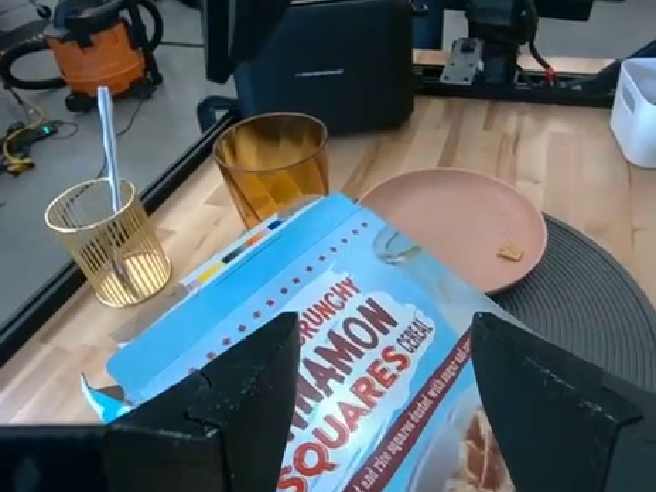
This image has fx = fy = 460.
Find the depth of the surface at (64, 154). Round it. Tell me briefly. In camera coordinates, the surface at (64, 154) has a depth of 99 in.
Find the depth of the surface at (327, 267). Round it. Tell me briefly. In camera coordinates, the surface at (327, 267) has a depth of 11 in.
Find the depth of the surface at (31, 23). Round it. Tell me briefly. In camera coordinates, the surface at (31, 23) has a depth of 144 in.
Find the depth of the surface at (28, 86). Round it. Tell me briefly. In camera coordinates, the surface at (28, 86) has a depth of 118 in.
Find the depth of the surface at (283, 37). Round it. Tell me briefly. In camera coordinates, the surface at (283, 37) has a depth of 22 in.
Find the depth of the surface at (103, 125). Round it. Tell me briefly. In camera coordinates, the surface at (103, 125) has a depth of 17 in.
